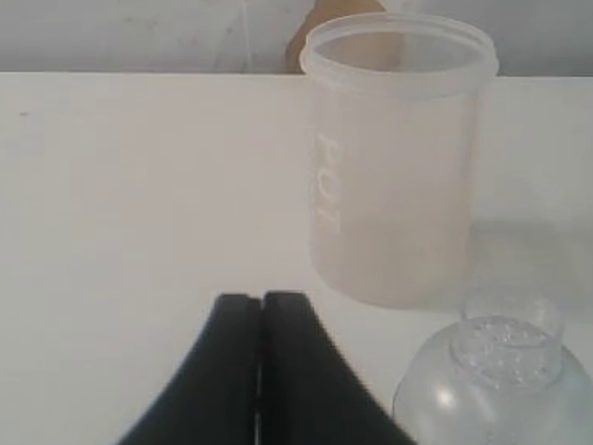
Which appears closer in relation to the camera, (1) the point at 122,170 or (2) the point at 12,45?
(1) the point at 122,170

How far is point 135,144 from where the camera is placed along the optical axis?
584 mm

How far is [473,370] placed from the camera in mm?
311

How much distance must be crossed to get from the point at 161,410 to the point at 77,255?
399 millimetres

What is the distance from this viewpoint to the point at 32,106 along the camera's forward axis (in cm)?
63.9

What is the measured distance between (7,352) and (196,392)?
0.34 m

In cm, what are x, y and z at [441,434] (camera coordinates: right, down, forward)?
(5.4, 7.9, 31.6)

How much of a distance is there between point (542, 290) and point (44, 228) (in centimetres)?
29.5

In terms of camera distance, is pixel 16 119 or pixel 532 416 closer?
pixel 532 416

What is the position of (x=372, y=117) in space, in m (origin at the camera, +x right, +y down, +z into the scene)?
(0.035, -0.048, 0.362)

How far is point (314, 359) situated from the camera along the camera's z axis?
0.315 ft

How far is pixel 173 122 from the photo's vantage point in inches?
24.38

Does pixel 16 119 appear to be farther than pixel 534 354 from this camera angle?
Yes

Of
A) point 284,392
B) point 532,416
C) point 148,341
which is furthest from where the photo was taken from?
point 148,341

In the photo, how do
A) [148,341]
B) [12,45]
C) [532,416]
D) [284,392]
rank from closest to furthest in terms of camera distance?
[284,392] < [532,416] < [148,341] < [12,45]

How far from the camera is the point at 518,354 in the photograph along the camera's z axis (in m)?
0.31

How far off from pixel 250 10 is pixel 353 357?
39.5 cm

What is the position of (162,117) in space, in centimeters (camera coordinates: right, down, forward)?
(-10.8, -8.4, 62.5)

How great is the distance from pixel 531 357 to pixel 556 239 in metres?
0.19

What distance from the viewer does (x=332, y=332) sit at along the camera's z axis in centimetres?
41.5

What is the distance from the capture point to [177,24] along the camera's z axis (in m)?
0.70

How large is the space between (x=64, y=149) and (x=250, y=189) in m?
0.15

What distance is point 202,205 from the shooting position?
0.52m
